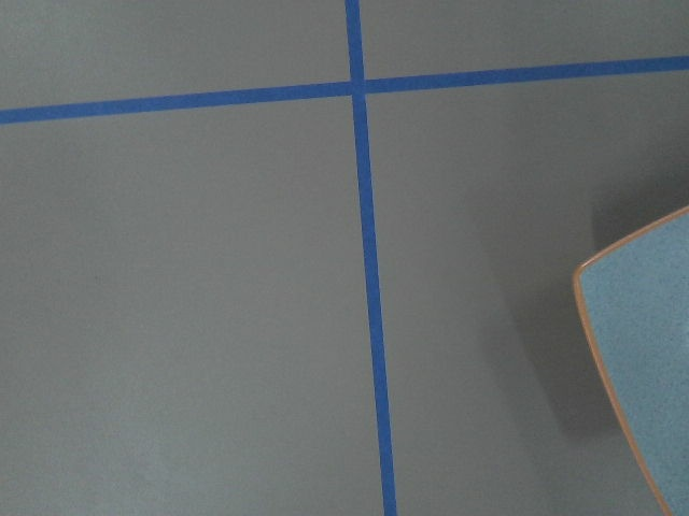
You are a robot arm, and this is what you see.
distance from camera to the point at column 642, row 285? Tell me briefly. I'd estimate 33.2 cm.
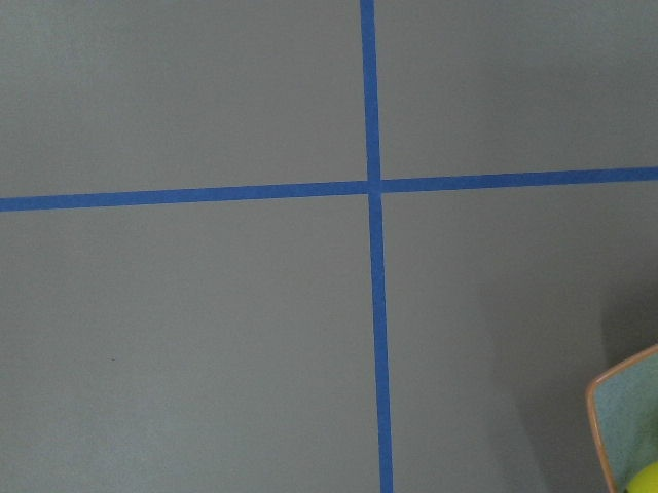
distance from camera to the point at column 407, row 411? Tell me briefly. I'd estimate 37.3 cm.
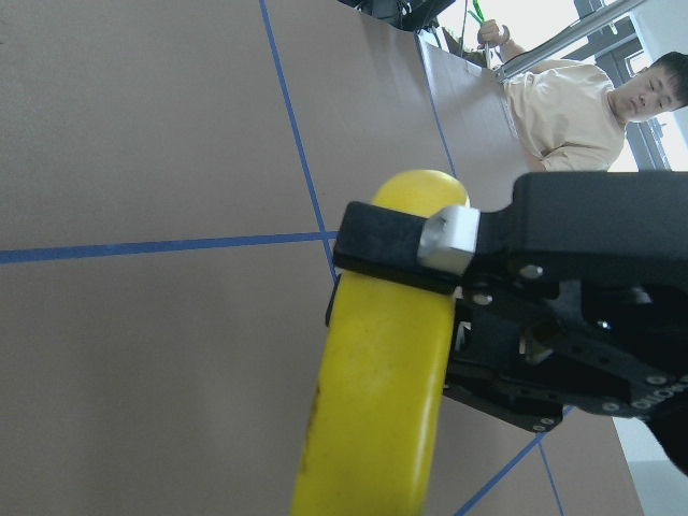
distance from camera to the point at column 144, row 442? Tell me briefly. I'd estimate 40.5 cm.
